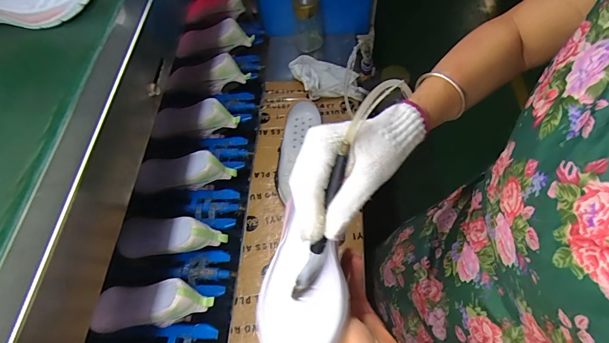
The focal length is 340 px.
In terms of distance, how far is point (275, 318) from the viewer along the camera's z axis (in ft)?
1.054

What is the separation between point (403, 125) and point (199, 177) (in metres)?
0.512

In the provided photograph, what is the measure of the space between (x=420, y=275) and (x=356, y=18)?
64.7 cm

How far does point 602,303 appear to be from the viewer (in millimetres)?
184

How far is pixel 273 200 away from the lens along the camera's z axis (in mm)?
694

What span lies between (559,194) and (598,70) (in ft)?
0.259

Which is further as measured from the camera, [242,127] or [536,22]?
[242,127]

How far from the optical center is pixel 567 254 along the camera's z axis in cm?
20.4

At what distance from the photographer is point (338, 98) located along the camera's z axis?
0.783m

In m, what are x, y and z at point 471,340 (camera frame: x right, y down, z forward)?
(0.179, 0.182, 0.361)

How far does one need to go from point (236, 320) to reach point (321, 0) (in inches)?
26.52

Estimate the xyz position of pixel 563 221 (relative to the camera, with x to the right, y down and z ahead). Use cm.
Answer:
(15.6, 3.0, 20.3)

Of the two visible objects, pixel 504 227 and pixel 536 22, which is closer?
pixel 504 227

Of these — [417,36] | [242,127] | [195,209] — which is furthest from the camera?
[417,36]

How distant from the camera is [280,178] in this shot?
682mm

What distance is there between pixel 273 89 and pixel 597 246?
712mm

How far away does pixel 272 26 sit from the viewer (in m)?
0.831

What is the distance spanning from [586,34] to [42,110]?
1.561 ft

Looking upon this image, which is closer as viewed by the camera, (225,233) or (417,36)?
(225,233)

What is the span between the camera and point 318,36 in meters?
0.807

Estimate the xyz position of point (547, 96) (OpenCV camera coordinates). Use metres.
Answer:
(0.179, -0.055, 0.249)

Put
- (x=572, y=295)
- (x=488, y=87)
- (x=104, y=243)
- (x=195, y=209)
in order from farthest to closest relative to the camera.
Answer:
(x=195, y=209) > (x=104, y=243) > (x=488, y=87) > (x=572, y=295)

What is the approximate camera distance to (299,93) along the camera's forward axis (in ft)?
2.619
